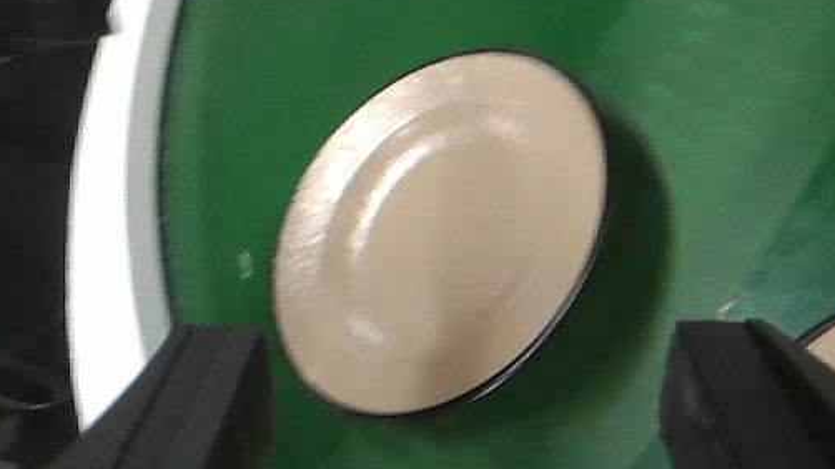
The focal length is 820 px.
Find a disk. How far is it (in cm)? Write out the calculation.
Location: (439, 232)
Opposite edges: (315, 389), (564, 78)
Apparent span = √((564 − 315)² + (389 − 78)²) = 398 px
Real span ≈ 21.2 cm
Depth = focal length × real span / apparent span = 820 × 21.2 / 398 = 43.7 cm
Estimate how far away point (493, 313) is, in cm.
41.4
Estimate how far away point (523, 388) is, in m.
0.41
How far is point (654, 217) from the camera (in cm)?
42.0
